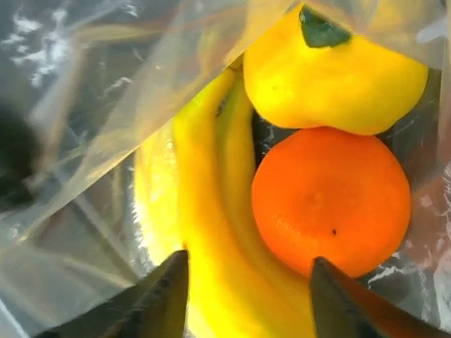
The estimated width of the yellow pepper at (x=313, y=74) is 0.037 m.
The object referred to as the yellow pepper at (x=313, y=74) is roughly 0.066 m long.
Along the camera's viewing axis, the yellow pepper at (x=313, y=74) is 0.149 m out.
